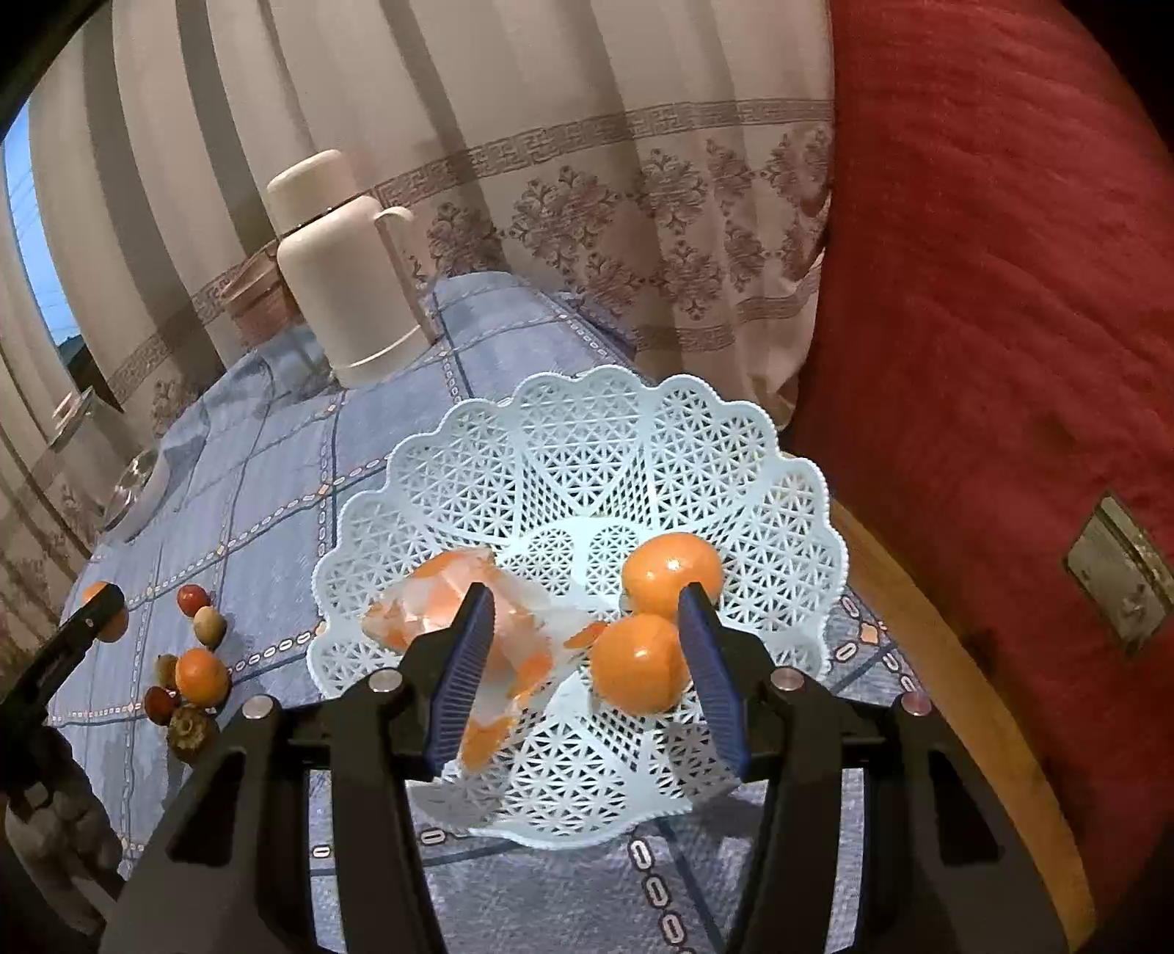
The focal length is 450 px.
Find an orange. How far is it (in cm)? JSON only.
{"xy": [670, 561], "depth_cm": 17.1}
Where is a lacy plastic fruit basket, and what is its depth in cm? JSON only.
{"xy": [564, 475], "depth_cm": 24.5}
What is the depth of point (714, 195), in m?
0.610
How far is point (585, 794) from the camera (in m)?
0.122
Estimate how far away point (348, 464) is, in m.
0.323
